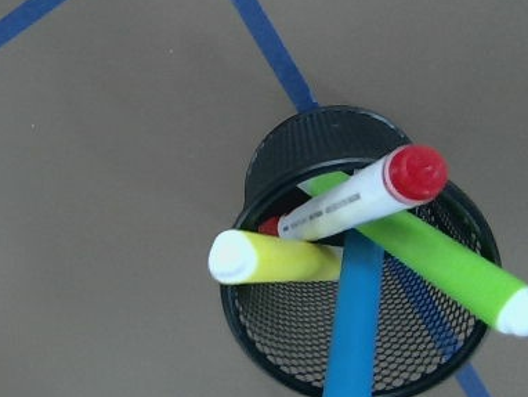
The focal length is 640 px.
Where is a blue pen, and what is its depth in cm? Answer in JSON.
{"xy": [353, 342], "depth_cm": 21.7}
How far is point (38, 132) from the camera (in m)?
0.312
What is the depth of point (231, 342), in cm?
33.0
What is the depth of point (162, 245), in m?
0.320
